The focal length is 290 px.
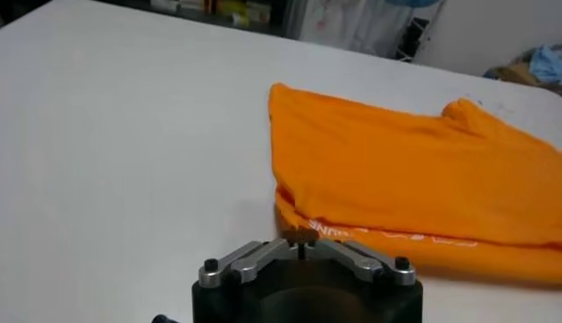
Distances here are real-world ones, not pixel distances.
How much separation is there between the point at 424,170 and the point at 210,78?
1.103 feet

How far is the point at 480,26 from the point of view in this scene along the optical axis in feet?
6.41

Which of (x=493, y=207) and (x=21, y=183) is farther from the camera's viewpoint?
(x=493, y=207)

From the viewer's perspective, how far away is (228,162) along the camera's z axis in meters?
0.32

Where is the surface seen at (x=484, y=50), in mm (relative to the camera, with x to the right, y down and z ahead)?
(1456, -825, 2071)

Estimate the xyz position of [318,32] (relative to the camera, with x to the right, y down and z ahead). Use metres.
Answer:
(0.187, -0.713, 1.551)

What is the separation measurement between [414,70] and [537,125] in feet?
0.88

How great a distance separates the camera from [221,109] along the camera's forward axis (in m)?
0.39

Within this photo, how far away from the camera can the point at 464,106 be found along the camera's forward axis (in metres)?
0.51

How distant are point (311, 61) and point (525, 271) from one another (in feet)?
1.52

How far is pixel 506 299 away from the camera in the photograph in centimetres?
27.3

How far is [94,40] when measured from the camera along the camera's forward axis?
1.482ft

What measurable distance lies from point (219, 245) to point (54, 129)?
0.22 m

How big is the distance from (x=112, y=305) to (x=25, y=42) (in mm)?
420

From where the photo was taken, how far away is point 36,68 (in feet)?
1.21

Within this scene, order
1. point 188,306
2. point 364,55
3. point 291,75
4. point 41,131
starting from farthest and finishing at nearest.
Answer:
point 364,55, point 291,75, point 41,131, point 188,306

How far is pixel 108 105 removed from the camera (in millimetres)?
348

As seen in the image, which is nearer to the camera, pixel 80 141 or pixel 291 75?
pixel 80 141

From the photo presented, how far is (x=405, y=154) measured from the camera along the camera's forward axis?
39.8 centimetres

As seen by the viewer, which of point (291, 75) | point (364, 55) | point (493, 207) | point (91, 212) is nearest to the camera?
point (91, 212)

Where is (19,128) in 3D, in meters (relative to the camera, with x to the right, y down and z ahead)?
(-0.272, -0.037, 0.295)

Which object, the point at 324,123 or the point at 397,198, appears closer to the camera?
the point at 397,198

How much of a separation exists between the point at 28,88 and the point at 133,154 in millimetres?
171
